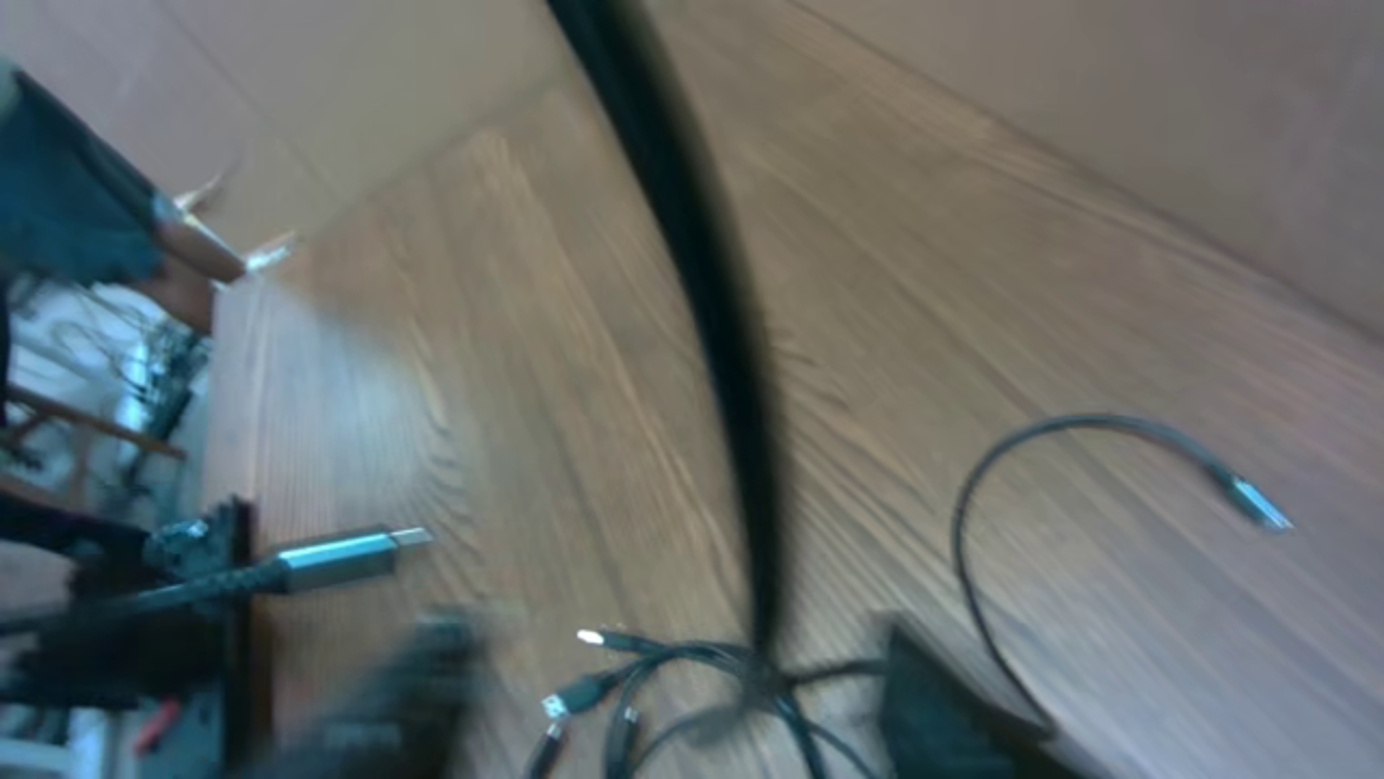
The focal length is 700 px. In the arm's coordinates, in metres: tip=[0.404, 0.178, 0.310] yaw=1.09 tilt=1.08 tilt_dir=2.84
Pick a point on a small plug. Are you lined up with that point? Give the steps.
Small plug: at (1253, 509)
Spot straight below the gripper: below the image
Error right in the image ≈ 0.209 m
Error up in the image ≈ 0.136 m
Image right, in the arm's axes = (cos(yaw), sin(yaw)) = (cos(1.09), sin(1.09)) = (0.462, 0.887)
Image up, in the arm's axes = (-sin(yaw), cos(yaw)) = (-0.887, 0.462)
Move = error right × image right + error up × image up = 0.209 × (0.462, 0.887) + 0.136 × (-0.887, 0.462) = (-0.024, 0.248) m
New position = tip + move = (0.404, 0.178) + (-0.024, 0.248) = (0.380, 0.426) m
Distance to move = √((-0.024)² + 0.248²) = 0.249 m
Lined up (within 0.02 m)? 0.249 ≥ 0.02, so no
